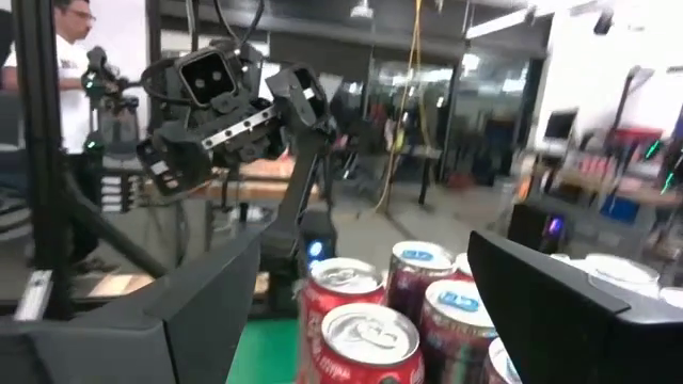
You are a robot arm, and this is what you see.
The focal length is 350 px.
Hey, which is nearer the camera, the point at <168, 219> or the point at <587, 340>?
point at <587, 340>
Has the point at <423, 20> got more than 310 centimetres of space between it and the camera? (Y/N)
Y.
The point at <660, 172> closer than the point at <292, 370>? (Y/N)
N.
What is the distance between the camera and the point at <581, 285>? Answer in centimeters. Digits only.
6.9
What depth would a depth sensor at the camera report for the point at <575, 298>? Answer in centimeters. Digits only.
6.6
